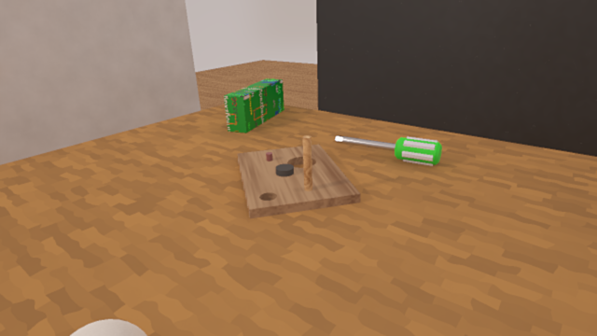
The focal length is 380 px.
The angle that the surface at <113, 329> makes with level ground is 23°.
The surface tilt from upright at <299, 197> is 89°.
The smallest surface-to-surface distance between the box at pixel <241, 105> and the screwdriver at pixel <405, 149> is 14.8 cm.
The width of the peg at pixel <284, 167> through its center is 1.9 cm.
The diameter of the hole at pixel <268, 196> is 1.6 cm.
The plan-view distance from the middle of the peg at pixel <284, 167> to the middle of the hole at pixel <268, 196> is 5.4 cm.
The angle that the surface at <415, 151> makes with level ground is 69°.
